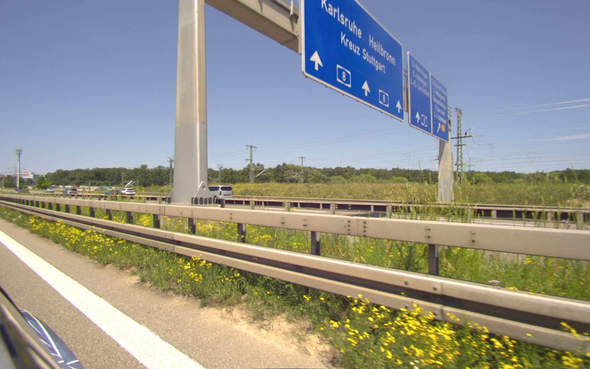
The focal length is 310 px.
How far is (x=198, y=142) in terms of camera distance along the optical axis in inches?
298

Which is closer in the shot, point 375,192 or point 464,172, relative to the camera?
point 464,172

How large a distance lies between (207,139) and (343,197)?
2924 cm

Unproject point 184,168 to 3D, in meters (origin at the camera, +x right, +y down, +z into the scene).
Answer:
(-2.71, -0.36, 7.83)

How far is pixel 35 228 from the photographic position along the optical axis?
10226 millimetres

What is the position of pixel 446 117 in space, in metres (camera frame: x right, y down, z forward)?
(12.19, -5.04, 24.01)

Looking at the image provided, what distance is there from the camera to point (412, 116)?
18185 mm

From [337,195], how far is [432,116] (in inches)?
675

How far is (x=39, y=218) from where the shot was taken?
11.4 m

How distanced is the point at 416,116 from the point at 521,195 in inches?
593

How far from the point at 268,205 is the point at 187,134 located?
8.91 feet

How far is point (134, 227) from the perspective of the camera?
10.8m

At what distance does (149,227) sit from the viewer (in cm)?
1101

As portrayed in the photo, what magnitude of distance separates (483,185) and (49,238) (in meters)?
32.4

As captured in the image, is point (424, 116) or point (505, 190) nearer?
point (424, 116)

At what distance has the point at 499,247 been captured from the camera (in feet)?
7.24

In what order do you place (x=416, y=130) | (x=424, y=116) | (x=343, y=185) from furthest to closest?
1. (x=343, y=185)
2. (x=424, y=116)
3. (x=416, y=130)

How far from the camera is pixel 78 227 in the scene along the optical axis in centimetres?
824

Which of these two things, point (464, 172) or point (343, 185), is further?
point (343, 185)

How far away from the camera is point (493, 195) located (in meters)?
27.6

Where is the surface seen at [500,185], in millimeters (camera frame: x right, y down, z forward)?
(19731, 219, 28775)

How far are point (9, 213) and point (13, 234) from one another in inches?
340

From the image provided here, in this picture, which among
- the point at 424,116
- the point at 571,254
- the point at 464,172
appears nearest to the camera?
the point at 571,254
